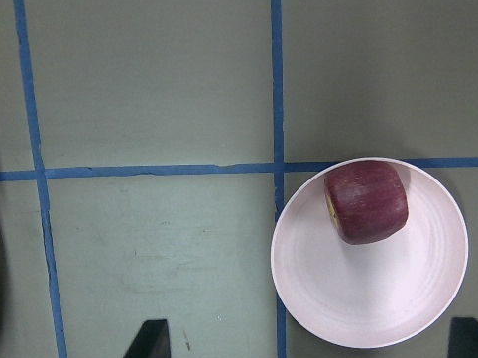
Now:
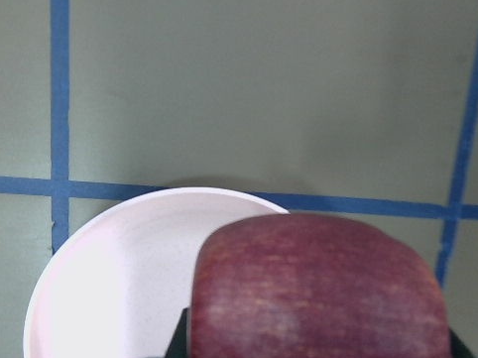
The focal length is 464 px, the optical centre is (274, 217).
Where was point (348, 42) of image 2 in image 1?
[442, 64]
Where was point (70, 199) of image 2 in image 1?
[284, 173]
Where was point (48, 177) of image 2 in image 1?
[271, 161]
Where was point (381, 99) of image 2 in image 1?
[464, 96]
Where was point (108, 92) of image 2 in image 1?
[304, 109]
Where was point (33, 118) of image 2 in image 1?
[263, 128]
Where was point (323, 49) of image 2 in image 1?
[427, 70]
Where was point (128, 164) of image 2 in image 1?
[316, 149]
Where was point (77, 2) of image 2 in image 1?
[286, 60]
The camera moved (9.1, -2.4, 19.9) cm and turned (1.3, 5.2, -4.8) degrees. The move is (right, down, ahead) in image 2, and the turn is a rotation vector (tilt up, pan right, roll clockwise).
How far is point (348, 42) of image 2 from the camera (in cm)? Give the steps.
Match in image 1: (442, 64)
Lens distortion: small
Without the rotation = (442, 64) rotated by (-1.3, -5.2, 4.8) degrees = (406, 92)
Disparity in x = 406 - 348 = 58 px
Pixels from centre = 406 - 274 = 132 px
Depth = (focal length * move right - pixels from centre * move ahead) / disparity = (464 * 9.1 - 132 * 19.9) / 58 = (4222.4 - 2626.8) / 58 = 1595.6 / 58 = 27.5 cm
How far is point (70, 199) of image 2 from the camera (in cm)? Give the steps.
Match in image 1: (284, 173)
Lens distortion: small
Without the rotation = (284, 173) rotated by (-1.3, -5.2, 4.8) degrees = (245, 183)
Disparity in x = 245 - 70 = 175 px
Pixels from centre = 245 - 274 = -29 px
Depth = (focal length * move right - pixels from centre * move ahead) / disparity = (464 * 9.1 - (-29) * 19.9) / 175 = (4222.4 - (-577.1)) / 175 = 4799.5 / 175 = 27.4 cm
